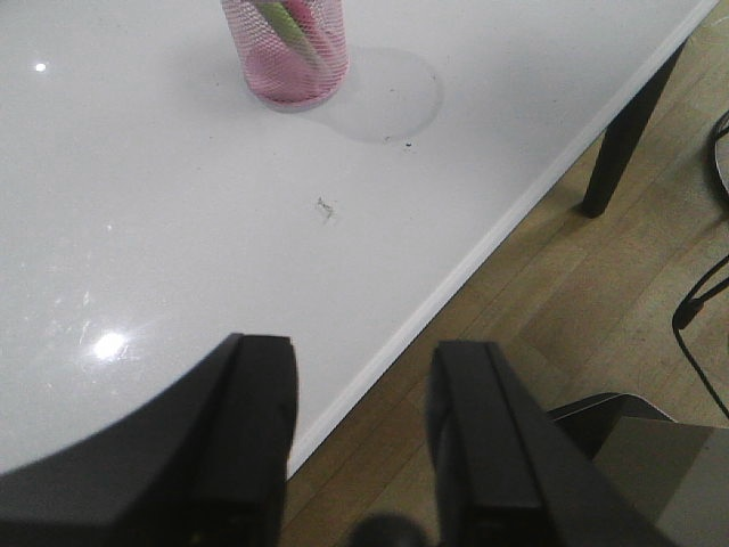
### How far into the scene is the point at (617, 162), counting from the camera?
101.7 cm

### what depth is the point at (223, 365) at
10.5 cm

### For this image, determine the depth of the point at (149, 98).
42.7 cm

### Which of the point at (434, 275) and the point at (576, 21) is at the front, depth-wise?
The point at (434, 275)

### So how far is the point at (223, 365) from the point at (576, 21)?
43.0 cm

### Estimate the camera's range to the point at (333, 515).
96.1 cm

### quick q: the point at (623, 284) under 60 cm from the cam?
No

